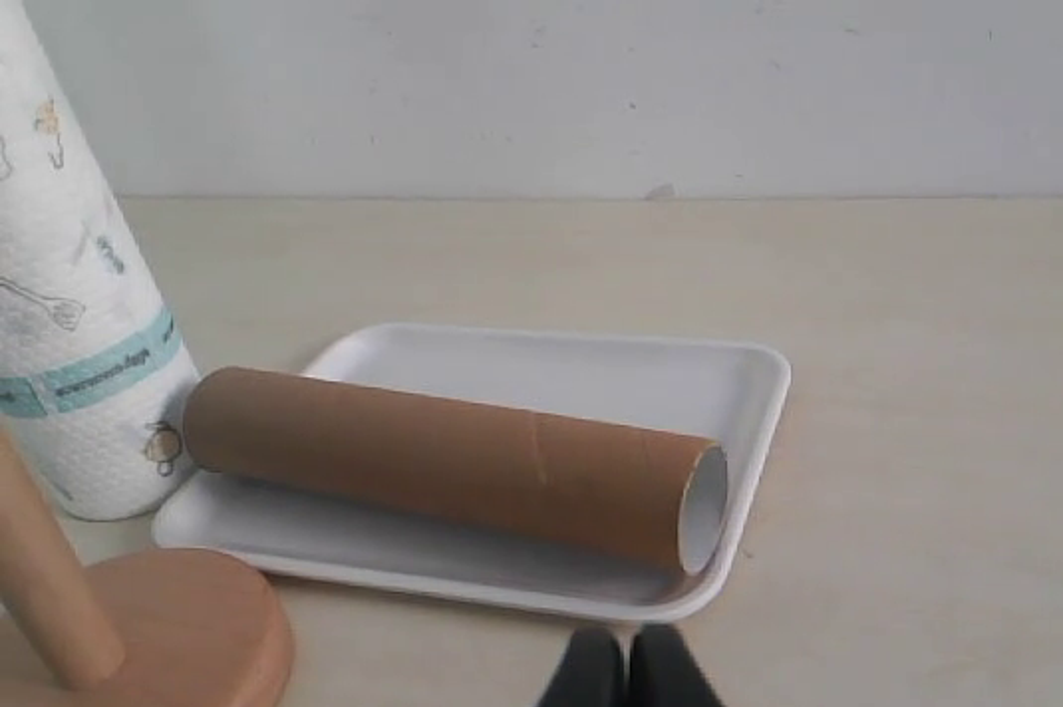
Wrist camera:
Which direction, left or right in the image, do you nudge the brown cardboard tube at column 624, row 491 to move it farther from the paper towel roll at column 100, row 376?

Right.

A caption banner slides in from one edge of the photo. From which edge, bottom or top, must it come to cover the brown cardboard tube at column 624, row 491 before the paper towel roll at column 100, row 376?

Bottom.

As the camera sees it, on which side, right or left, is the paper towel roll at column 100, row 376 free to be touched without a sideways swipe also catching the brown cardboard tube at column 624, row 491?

Left.

